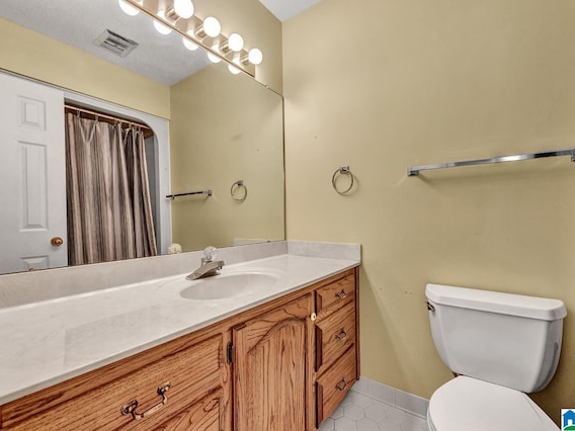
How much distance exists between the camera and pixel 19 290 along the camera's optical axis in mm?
834

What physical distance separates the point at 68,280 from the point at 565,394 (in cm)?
188

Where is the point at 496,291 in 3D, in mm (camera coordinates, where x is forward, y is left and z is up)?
(1122, -900, -329)

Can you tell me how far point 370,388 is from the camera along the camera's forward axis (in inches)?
58.0

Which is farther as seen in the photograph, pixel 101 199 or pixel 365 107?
pixel 365 107

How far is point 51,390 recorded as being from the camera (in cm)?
49

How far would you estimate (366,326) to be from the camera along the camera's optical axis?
1492 millimetres

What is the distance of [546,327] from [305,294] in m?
0.87

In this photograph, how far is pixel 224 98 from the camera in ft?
4.94

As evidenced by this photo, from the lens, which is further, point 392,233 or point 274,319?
point 392,233

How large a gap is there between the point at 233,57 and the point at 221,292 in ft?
4.27

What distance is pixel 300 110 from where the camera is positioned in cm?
175

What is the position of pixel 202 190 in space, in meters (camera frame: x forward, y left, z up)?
(1.35, 0.42, 0.12)

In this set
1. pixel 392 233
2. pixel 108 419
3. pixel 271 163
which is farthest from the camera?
pixel 271 163

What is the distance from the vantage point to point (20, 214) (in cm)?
84

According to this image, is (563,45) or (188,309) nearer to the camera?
(188,309)

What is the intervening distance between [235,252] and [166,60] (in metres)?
0.99

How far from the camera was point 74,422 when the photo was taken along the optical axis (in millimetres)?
517

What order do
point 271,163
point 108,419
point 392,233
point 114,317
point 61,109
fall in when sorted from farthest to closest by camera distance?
1. point 271,163
2. point 392,233
3. point 61,109
4. point 114,317
5. point 108,419

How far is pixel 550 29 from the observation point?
102 centimetres

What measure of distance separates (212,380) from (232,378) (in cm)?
8

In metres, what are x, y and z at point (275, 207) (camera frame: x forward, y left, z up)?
(1.81, 0.08, 0.05)

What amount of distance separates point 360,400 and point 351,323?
1.42ft
